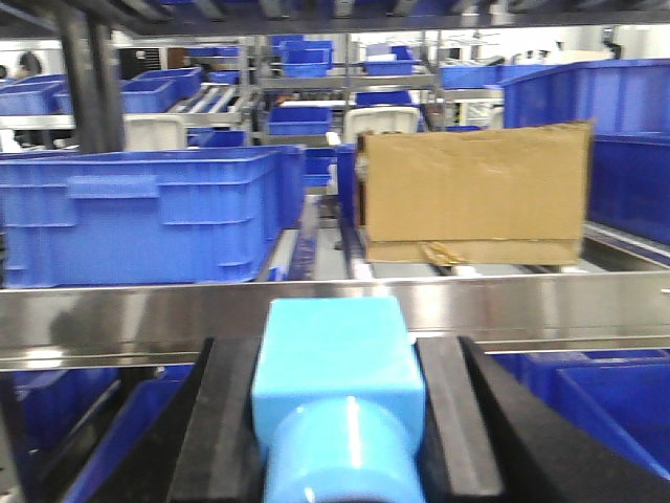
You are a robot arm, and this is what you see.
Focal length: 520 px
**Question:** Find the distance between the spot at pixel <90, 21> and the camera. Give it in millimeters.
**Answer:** I'd say 1161 mm.

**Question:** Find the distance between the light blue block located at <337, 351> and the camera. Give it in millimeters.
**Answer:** I'd say 98 mm.

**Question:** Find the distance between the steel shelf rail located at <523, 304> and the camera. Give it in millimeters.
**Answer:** I'd say 634 mm.

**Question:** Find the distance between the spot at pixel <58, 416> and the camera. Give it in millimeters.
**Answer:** I'd say 1446 mm.

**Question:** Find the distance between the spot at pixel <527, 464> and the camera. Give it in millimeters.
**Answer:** I'd say 73 mm.

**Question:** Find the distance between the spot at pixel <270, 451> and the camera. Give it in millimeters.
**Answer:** I'd say 86 mm.

